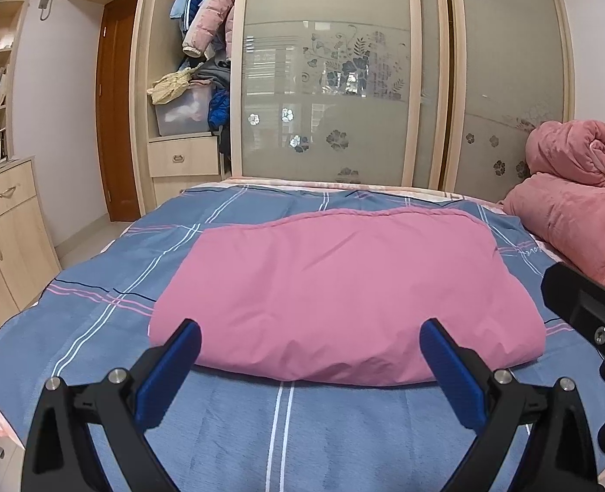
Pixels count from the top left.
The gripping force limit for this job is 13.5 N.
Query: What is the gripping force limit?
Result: 13.5 N
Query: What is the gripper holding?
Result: Nothing.
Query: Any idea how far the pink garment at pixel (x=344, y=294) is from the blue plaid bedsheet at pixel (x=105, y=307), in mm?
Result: approx. 379 millimeters
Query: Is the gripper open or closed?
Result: The gripper is open.
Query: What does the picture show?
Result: A pink piece of fabric lies on a bed with a blue striped cover, seen past a robot gripper in a room with a wardrobe.
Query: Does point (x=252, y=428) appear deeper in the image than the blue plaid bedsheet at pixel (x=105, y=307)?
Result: no
